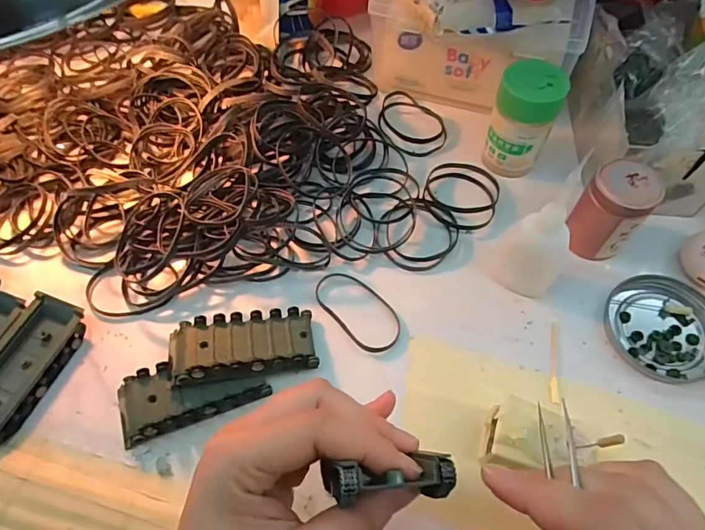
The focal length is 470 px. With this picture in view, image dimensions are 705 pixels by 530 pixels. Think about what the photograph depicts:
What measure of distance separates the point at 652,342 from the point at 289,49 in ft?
1.36

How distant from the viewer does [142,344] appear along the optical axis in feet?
1.11

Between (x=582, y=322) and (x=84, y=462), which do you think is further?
(x=582, y=322)

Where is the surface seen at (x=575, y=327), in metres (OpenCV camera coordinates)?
(0.159, 0.045, 0.334)

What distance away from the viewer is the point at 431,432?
297 mm

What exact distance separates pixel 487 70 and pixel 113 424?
40.4cm

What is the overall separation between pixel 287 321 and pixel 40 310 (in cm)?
17.9

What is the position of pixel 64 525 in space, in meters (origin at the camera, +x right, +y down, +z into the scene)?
(-0.168, 0.152, 0.267)

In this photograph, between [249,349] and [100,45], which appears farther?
[100,45]

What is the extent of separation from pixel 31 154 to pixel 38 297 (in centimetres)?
15.2

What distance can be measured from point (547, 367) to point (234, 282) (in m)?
0.23

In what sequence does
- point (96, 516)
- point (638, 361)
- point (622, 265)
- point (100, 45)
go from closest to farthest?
point (96, 516) → point (638, 361) → point (622, 265) → point (100, 45)

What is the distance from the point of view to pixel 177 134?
42.1 centimetres

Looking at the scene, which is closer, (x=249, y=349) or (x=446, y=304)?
(x=249, y=349)

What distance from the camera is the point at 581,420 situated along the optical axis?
27.2 cm

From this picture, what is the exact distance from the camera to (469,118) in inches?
17.47

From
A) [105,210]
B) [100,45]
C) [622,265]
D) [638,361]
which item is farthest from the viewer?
[100,45]

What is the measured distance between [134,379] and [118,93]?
0.925 ft

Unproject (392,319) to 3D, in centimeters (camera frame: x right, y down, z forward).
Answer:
(2.9, 4.0, 33.9)

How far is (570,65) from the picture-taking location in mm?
396

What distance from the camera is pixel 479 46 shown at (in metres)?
0.41

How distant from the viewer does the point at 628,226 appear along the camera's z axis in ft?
1.08

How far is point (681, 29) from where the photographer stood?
0.42 metres
